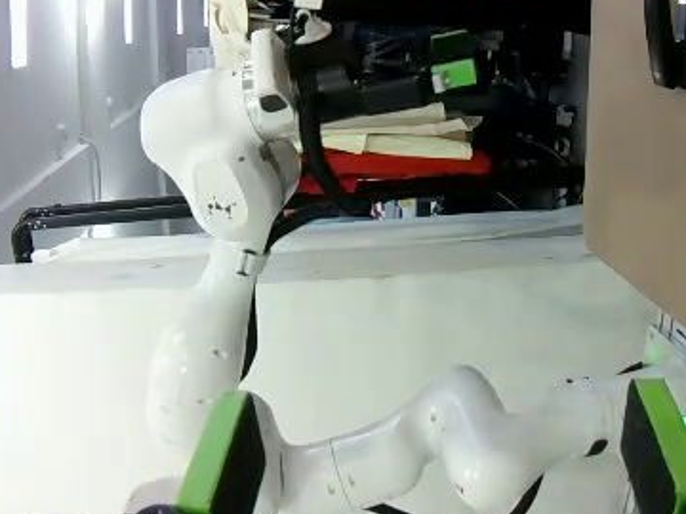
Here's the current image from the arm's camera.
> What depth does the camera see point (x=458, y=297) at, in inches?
about 79.5 in
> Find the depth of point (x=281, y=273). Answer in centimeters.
about 201.8 cm
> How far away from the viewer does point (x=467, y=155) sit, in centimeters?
about 203.7 cm
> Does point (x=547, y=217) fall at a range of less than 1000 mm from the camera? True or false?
false
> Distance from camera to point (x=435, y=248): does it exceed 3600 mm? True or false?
false
